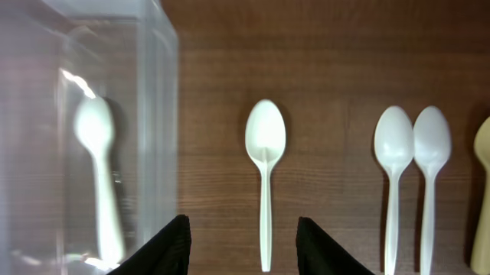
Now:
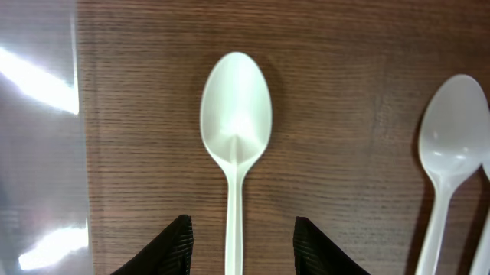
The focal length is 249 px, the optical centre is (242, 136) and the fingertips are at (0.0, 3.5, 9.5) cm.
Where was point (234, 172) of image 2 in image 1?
[265, 168]
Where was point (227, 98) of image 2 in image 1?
[260, 126]
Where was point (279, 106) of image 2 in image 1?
[289, 129]
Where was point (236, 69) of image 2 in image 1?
[265, 110]
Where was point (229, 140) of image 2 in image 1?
[261, 150]
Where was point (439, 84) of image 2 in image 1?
[382, 112]
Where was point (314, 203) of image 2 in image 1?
[314, 188]
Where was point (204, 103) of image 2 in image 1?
[248, 129]
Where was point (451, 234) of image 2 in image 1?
[405, 207]
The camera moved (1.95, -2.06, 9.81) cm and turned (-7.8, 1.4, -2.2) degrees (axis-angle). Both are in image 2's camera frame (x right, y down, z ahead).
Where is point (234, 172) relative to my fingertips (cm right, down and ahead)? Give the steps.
In image 1: (265, 168)
Lens distortion: small
Corrected for the turn = (265, 168) rotated by (7.8, -1.4, 2.2) degrees = (258, 135)
Parallax in y = 135 - 172 = -37 px
Pixels from centre = 135 - 136 = -1 px
Depth = (focal length × move down - pixels from centre × move ahead) / parallax = (249 × (-2.06) - (-1) × 9.81) / (-37) = (-512.94 - (-9.81)) / (-37) = -503.13 / (-37) = 13.6 cm
Right of the camera = (x - centre x) × depth / focal length = (234 - 242) × 13.6 / 249 = -0.4 cm
Down from the camera = (y - centre y) × depth / focal length = (172 - 136) × 13.6 / 249 = 2.0 cm
Offset = (right, down, depth) - fingertips = (-0.4, 2.0, 13.6) - (0.0, 3.5, 9.5) = (-0.4, -1.5, 4.1) cm
Between the fingers? no
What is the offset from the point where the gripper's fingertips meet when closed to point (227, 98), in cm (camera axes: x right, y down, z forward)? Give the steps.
In image 1: (260, 126)
Lens distortion: small
Corrected for the turn = (260, 126) rotated by (7.8, -1.4, 2.2) degrees = (255, 92)
Parallax in x = 255 - 227 = 28 px
Pixels from centre = 255 - 242 = 13 px
Depth = (focal length × move right - pixels from centre × move ahead) / parallax = (249 × 1.95 - 13 × 9.81) / 28 = (485.55 - 127.53) / 28 = 358.02 / 28 = 12.8 cm
Right of the camera = (x - centre x) × depth / focal length = (227 - 242) × 12.8 / 249 = -0.8 cm
Down from the camera = (y - centre y) × depth / focal length = (98 - 136) × 12.8 / 249 = -2.0 cm
Offset = (right, down, depth) - fingertips = (-0.8, -2.0, 12.8) - (0.0, 3.5, 9.5) = (-0.8, -5.5, 3.3) cm
Between the fingers? no
